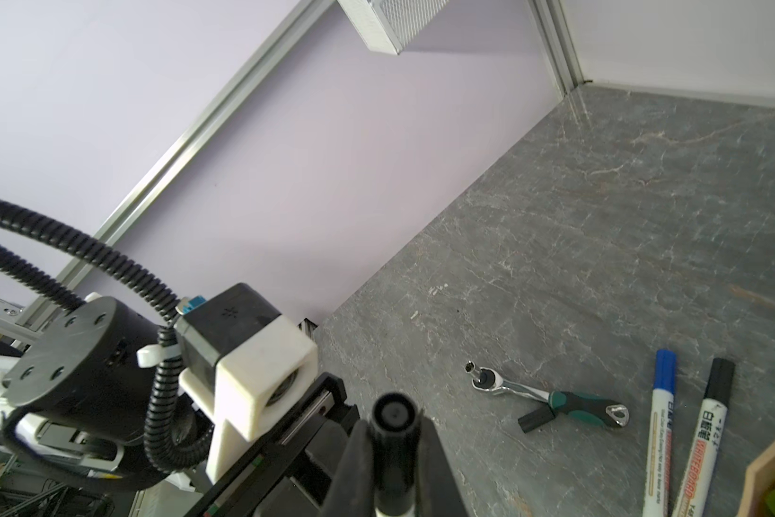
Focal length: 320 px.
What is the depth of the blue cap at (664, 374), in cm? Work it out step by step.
True size ≈ 3.2 cm
Opposite edges: (663, 389), (667, 350)
Size in the image = sqrt((667 - 663)^2 + (389 - 350)^2) = 39 px
Distance = focal length * true size / size in the image = 320 * 3.2 / 39 = 26.3 cm
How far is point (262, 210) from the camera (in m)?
0.588
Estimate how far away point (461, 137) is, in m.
0.620
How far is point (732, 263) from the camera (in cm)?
30.0
